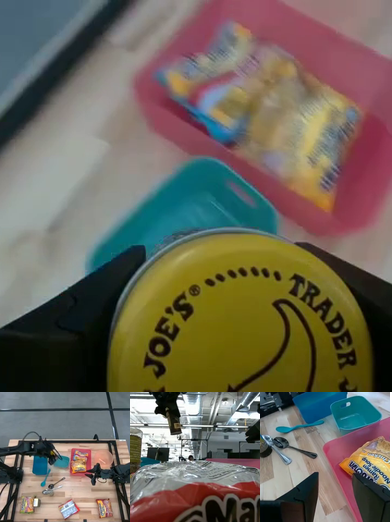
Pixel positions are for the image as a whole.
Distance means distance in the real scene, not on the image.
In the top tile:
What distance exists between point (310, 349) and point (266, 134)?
298 millimetres

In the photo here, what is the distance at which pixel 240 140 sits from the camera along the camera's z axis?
1.153 ft

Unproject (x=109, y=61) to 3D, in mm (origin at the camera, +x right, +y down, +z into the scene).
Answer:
(-105, -162, 424)

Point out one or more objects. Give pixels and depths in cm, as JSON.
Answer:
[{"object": "jar", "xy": [239, 319], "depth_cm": 6.2}]

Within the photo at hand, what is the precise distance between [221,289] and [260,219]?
267 mm

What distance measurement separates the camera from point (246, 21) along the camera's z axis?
417 millimetres

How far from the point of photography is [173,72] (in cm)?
36.8

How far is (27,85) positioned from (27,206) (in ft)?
0.447

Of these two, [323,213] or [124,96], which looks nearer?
[323,213]

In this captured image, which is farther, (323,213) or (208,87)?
(208,87)

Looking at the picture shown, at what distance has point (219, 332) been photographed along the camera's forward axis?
61 mm

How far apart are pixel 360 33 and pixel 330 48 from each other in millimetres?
112

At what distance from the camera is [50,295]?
328 millimetres

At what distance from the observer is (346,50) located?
37.4cm

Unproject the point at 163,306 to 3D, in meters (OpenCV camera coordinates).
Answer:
(-0.006, 0.019, 0.062)

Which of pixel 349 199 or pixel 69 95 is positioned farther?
pixel 69 95

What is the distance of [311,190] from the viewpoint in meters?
0.345

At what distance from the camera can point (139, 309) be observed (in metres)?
0.062
